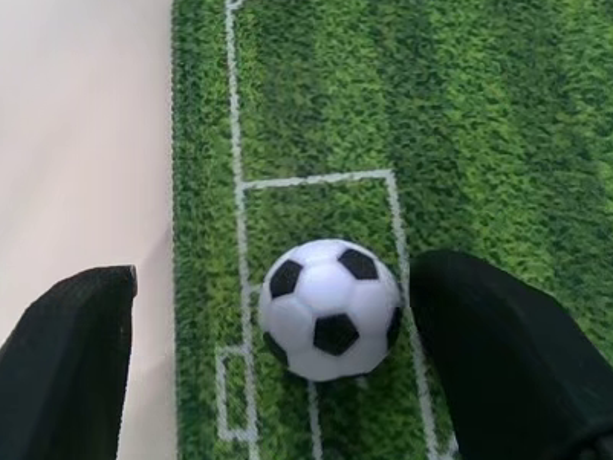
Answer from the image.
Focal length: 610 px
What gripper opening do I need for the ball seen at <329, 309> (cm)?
2.1 centimetres
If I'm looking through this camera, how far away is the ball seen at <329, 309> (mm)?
87 millimetres
